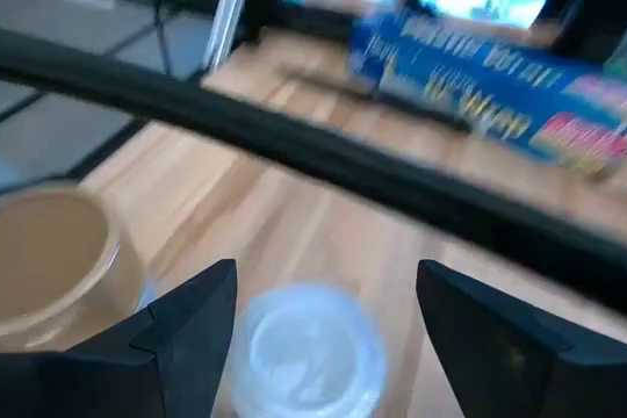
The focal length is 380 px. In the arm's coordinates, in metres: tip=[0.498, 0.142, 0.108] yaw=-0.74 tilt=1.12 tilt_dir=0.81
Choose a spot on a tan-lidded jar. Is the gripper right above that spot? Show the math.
Tan-lidded jar: at (33, 279)
Going straight down, the gripper lands at: (305, 401)
Error right in the picture: about -0.090 m
Error up in the picture: about 0.001 m
Picture right, in the arm's axes = (cos(yaw), sin(yaw)) = (cos(-0.74), sin(-0.74)) = (0.738, -0.674)
Picture up, in the arm's axes = (-sin(yaw), cos(yaw)) = (0.674, 0.738)
Move = error right * picture right + error up * picture up = -0.090 * (0.738, -0.674) + 0.001 * (0.674, 0.738) = (-0.066, 0.061) m
Goal = tip + move = (0.498, 0.142) + (-0.066, 0.061) = (0.432, 0.203) m
Length of the move = sqrt((-0.066)^2 + 0.061^2) = 0.090 m
Lined up (within 0.02 m)? 0.090 >= 0.02, so no
